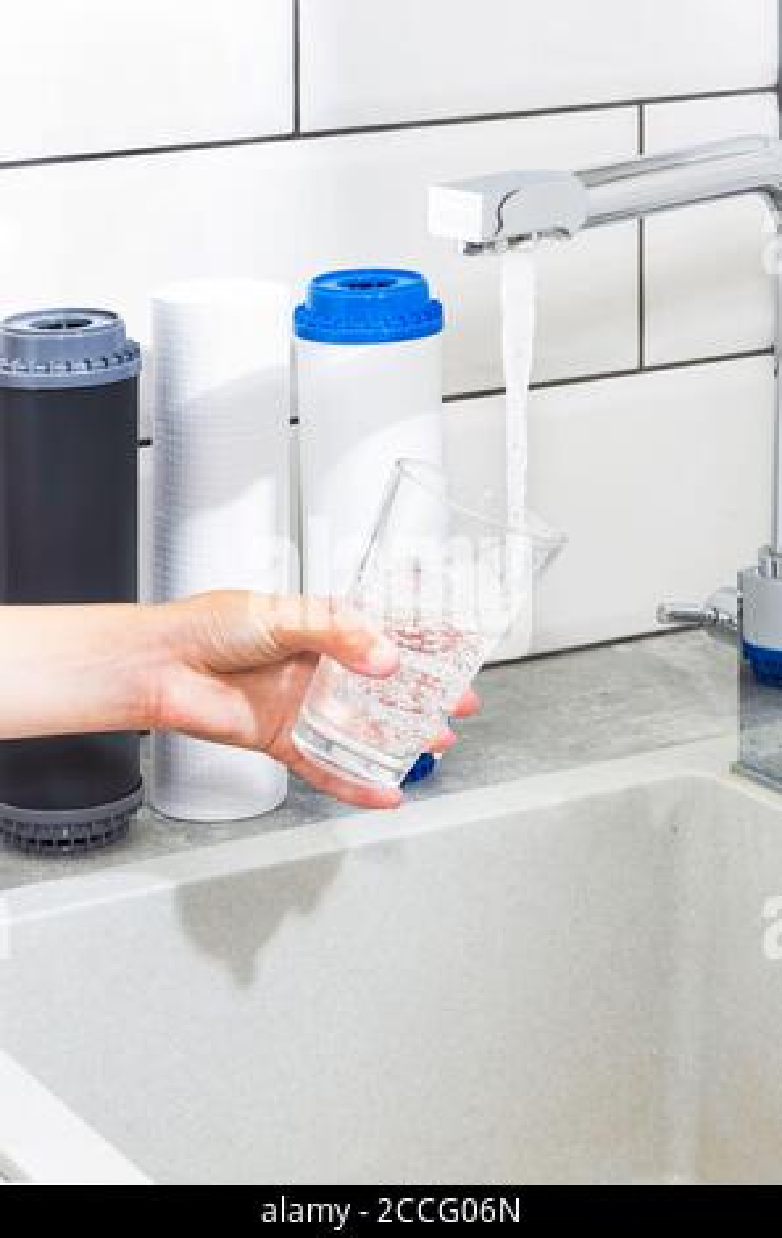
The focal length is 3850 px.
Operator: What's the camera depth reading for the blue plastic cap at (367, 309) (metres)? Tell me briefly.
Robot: Estimated at 1.86 meters.
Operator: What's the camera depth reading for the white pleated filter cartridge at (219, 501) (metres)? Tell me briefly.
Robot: Estimated at 1.84 meters.
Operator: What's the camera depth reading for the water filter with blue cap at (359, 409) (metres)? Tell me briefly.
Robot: Estimated at 1.87 meters.
